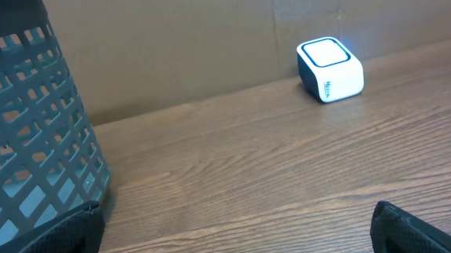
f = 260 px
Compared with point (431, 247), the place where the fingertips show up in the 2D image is higher.
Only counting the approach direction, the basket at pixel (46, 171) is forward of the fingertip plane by 11.4 cm.
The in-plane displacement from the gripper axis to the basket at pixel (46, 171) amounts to 16.7 cm to the left and 6.5 cm down.
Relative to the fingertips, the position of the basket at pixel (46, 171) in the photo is higher.
